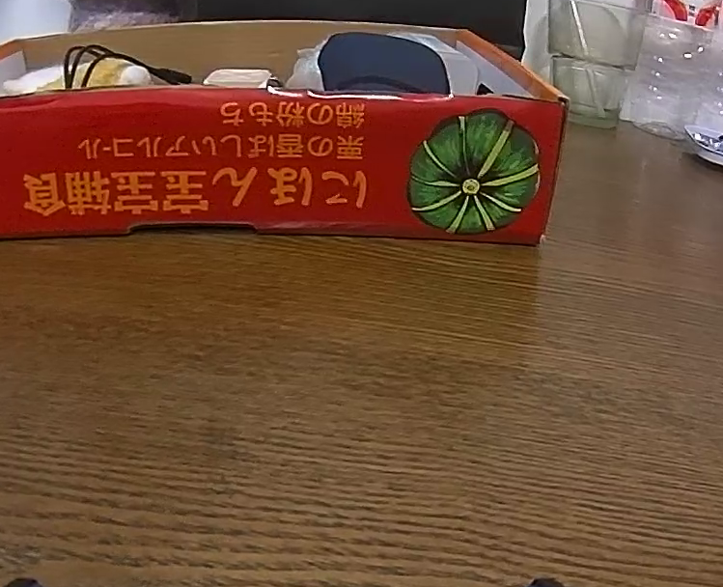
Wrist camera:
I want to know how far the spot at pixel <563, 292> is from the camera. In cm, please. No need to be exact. 29 cm
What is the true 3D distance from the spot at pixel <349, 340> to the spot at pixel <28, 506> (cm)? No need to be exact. 12 cm
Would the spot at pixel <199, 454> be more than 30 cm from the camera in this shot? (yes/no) no
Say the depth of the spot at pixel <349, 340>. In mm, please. 249 mm
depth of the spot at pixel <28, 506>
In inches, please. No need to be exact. 7 in
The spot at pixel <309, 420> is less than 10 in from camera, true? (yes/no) yes
